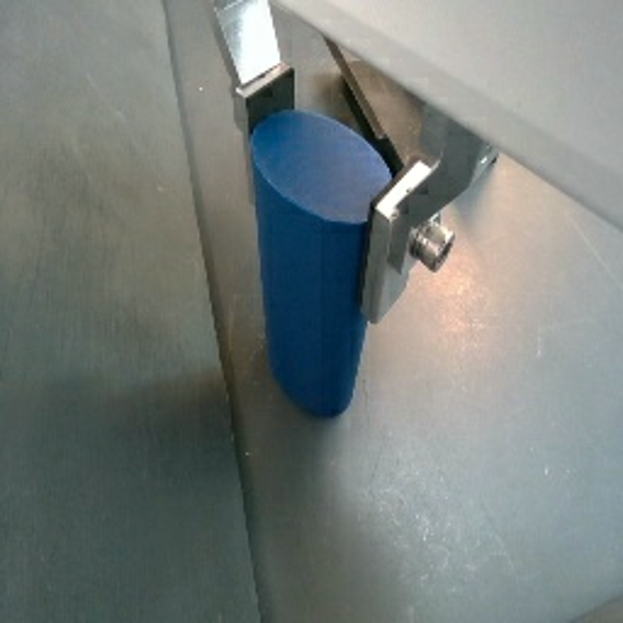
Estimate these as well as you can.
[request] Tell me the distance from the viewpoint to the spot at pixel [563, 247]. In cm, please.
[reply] 25.1
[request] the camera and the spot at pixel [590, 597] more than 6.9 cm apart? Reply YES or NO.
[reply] YES
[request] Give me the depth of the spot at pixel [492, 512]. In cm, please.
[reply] 17.4
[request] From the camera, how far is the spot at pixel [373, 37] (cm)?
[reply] 7.9
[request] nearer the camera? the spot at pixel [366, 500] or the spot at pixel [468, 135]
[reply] spot at pixel [468, 135]
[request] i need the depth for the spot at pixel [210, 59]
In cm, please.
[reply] 34.2
